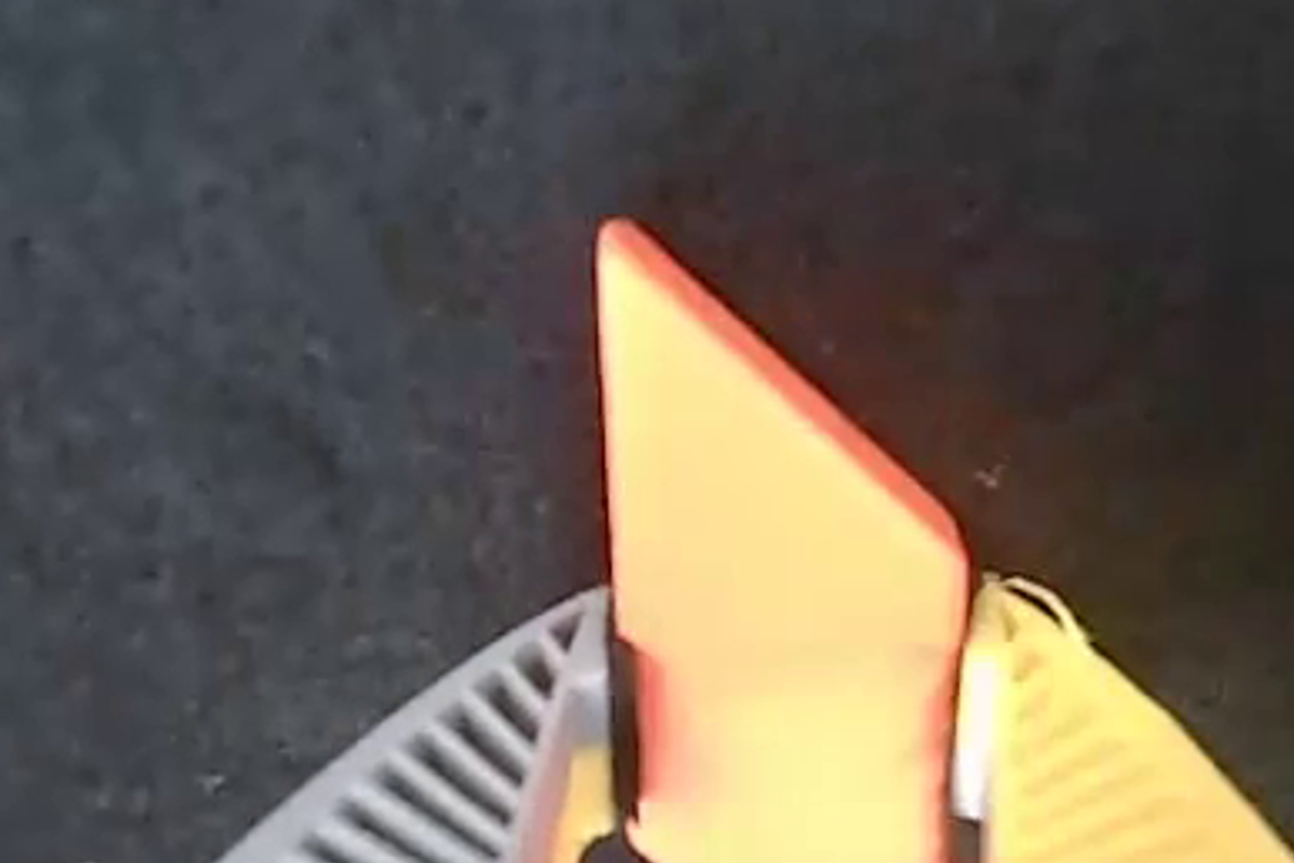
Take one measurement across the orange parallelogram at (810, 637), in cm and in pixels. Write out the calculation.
Physical size ≈ 2.5 cm
Edge pixels: (630, 647), (967, 629)
Apparent size = √((967 - 630)² + (647 - 629)²) = 337 px
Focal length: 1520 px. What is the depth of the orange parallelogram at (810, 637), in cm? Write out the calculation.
Distance = focal length · physical size / apparent size = 1520 · 2.5 / 337 = 11.3 cm
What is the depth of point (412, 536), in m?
0.119
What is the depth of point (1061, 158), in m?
0.106
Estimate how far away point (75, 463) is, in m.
0.116
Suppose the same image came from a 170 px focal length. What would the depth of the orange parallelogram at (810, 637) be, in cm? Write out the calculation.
Distance = focal length · physical size / apparent size = 170 · 2.5 / 337 = 1.3 cm
